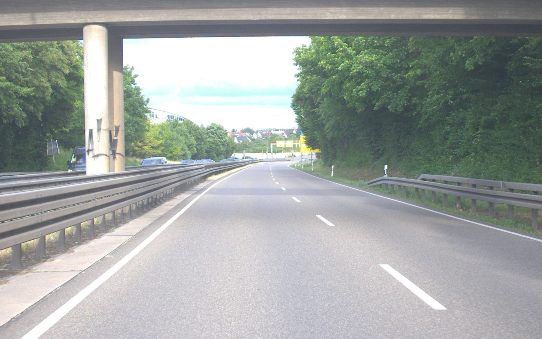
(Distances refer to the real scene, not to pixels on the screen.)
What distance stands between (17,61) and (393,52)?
20.9m

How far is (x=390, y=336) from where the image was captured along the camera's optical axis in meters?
8.25

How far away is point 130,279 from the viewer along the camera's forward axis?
1184 cm

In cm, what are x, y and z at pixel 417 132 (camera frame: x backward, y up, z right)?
(-6478, 220, 993)

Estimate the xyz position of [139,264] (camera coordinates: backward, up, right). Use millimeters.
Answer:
(-13318, -1349, -1785)

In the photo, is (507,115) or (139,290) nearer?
(139,290)

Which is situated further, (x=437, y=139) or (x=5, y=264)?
(x=437, y=139)

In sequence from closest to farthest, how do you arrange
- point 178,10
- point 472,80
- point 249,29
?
point 178,10 → point 249,29 → point 472,80

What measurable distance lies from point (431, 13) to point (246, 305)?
1480 centimetres

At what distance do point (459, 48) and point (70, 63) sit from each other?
30.7m

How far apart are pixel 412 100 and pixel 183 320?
46335 millimetres

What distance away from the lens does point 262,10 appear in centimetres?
2335

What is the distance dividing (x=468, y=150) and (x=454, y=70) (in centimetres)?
905

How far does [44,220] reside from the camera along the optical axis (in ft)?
41.7

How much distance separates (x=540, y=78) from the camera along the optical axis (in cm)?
3628

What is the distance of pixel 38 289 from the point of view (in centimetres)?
1093

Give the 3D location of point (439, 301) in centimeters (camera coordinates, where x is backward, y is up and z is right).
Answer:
(-1020, -142, 180)

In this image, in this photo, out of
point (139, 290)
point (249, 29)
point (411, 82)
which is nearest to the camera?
point (139, 290)

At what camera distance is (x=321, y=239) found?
1770 cm

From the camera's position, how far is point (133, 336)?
8.15 meters

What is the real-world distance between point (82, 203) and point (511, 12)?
491 inches

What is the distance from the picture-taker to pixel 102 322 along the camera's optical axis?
28.8ft

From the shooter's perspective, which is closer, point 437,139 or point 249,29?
point 249,29
